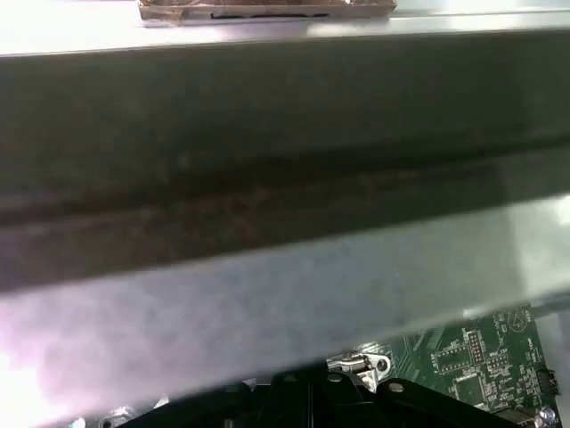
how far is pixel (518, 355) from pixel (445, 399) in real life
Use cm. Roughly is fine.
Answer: approx. 13 centimetres
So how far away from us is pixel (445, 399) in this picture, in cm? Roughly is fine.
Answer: approx. 10 centimetres
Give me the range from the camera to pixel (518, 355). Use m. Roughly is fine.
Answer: approx. 0.19 metres
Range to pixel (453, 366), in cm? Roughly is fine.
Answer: approx. 18 centimetres
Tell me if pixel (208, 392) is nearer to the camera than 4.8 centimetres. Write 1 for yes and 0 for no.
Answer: 0
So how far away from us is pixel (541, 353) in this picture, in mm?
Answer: approx. 195 millimetres
